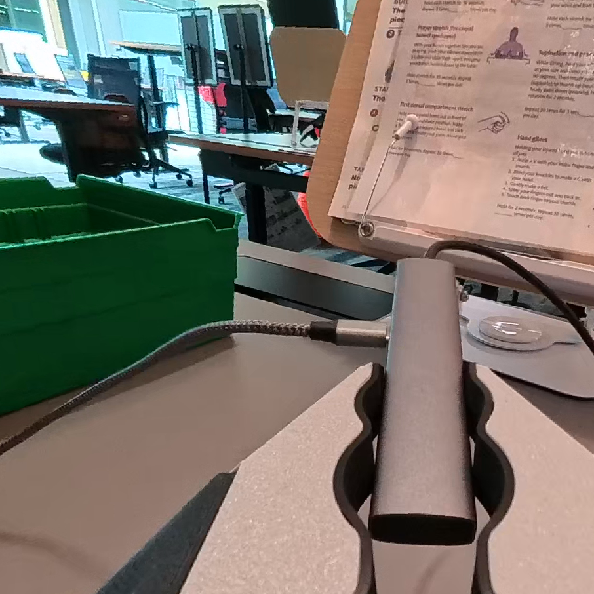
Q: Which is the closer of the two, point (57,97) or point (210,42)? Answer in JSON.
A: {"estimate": "point (210,42)"}
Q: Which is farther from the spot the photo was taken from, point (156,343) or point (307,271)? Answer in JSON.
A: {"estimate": "point (307,271)"}
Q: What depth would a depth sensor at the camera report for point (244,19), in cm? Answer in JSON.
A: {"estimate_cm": 290.2}
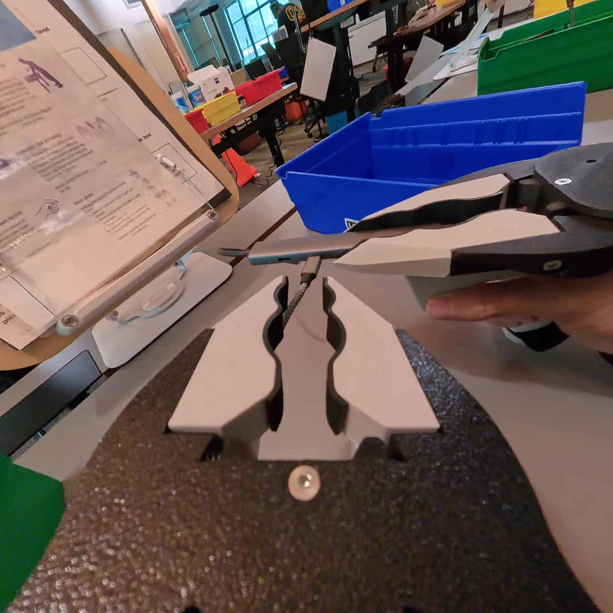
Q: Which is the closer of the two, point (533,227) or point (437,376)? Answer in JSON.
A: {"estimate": "point (437,376)"}
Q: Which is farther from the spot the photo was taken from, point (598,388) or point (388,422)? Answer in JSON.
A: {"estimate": "point (598,388)"}
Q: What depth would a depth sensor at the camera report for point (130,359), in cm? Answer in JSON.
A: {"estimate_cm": 35.4}
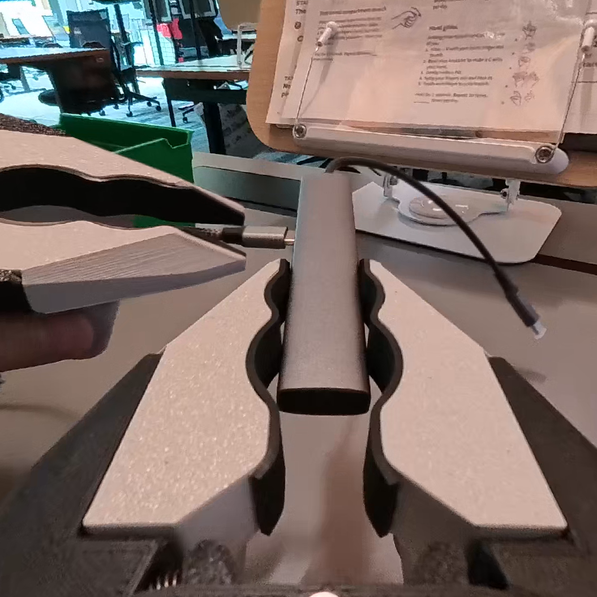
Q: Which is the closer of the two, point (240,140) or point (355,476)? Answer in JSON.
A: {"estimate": "point (355,476)"}
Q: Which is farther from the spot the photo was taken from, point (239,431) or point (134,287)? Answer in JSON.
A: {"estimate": "point (134,287)"}
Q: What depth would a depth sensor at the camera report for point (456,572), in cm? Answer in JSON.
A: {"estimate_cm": 5.6}
